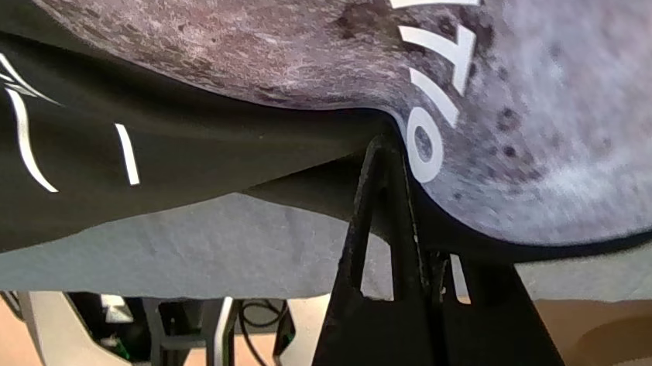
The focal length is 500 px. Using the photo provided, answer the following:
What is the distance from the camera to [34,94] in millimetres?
138

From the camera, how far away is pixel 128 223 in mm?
223

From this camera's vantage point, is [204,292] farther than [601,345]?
No

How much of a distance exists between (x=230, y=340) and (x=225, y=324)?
1.06 inches

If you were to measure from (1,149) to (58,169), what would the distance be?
1.8cm

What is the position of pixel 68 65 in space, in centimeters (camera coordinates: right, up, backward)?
(-6.5, 3.0, -12.8)

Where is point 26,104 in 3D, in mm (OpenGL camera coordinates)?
(-84, 22, -144)

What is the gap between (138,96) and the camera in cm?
12.8

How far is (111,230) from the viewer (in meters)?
0.227

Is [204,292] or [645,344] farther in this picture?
[645,344]

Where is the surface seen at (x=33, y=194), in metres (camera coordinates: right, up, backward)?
(-0.091, -0.003, -0.163)

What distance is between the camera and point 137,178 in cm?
14.7

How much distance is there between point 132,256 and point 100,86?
130 millimetres

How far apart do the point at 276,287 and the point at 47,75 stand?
0.159 metres

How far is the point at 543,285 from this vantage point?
23.2cm

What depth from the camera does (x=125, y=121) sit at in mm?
134

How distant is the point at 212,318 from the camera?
744 millimetres

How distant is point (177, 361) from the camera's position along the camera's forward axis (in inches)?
29.99

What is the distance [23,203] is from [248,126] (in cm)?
9.0

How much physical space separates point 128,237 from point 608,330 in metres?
0.966

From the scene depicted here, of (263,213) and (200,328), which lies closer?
(263,213)
